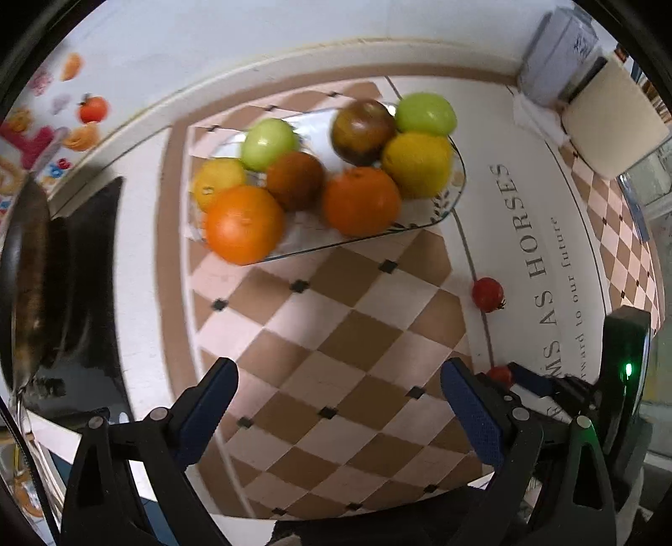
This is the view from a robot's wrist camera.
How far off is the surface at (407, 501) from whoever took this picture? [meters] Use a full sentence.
The z-distance from the camera to the surface at (407, 501) is 0.19 m.
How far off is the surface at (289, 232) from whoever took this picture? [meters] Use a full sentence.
The z-distance from the camera to the surface at (289, 232) is 0.22 m.
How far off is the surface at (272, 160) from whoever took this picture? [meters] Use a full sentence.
The z-distance from the camera to the surface at (272, 160) is 0.21 m.
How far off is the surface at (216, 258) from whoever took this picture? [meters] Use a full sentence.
The z-distance from the camera to the surface at (216, 258) is 0.24 m.
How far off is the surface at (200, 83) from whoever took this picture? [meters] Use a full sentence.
The z-distance from the camera to the surface at (200, 83) is 0.24 m.
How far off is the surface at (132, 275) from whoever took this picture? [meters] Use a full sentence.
The z-distance from the camera to the surface at (132, 275) is 0.24 m.
